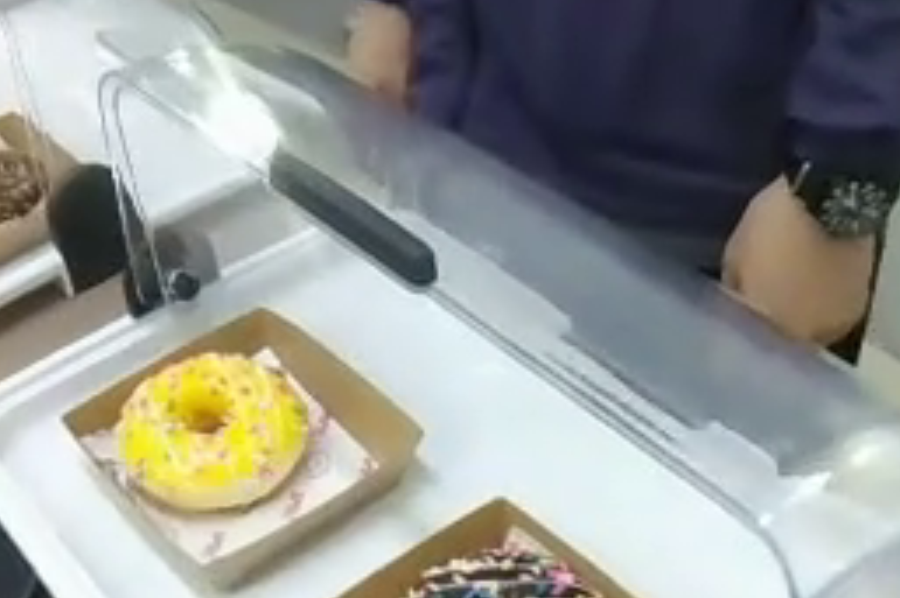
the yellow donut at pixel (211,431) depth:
636 mm
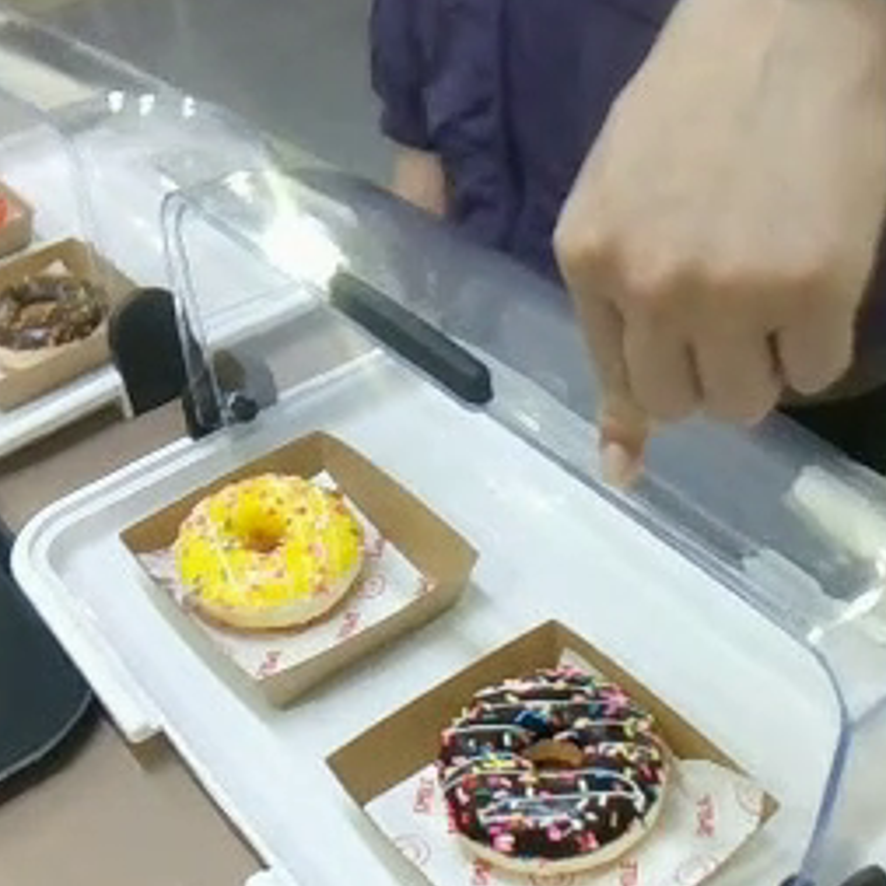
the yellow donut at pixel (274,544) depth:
641 mm
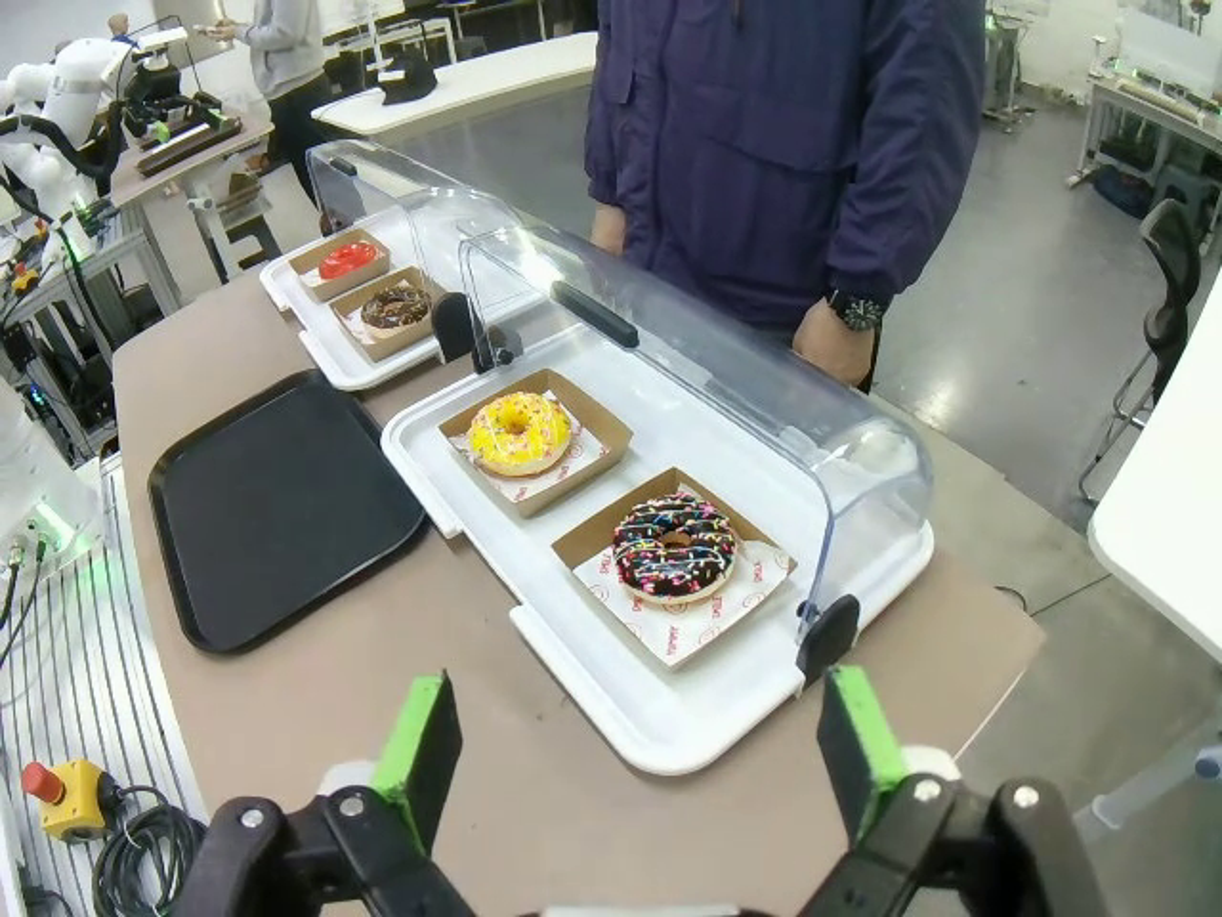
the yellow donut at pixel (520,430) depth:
636 mm
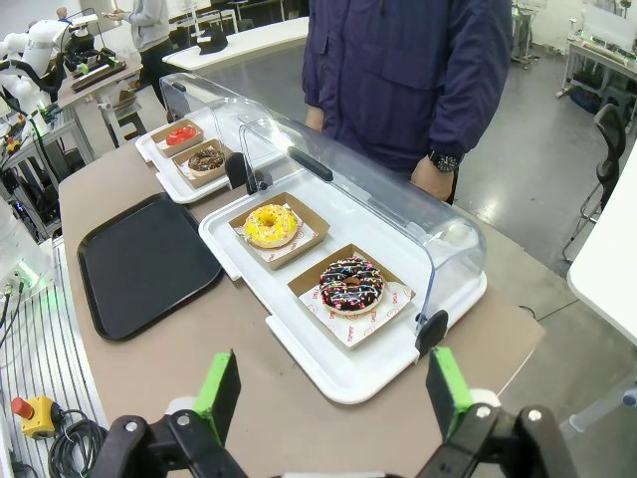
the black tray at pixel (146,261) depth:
643 mm
